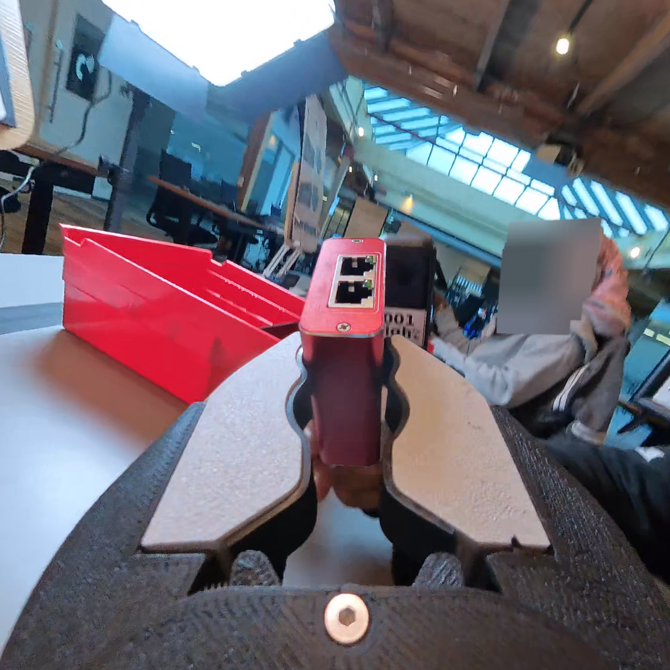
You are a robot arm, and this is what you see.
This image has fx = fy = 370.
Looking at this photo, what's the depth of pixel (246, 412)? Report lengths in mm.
91 millimeters
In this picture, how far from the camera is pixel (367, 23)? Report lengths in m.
4.691 meters
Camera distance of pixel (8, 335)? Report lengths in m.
0.343 meters
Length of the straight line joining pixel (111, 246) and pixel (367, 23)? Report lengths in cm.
559.4 centimeters
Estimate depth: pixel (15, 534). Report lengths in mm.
182 millimeters
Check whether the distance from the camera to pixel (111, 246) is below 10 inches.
no
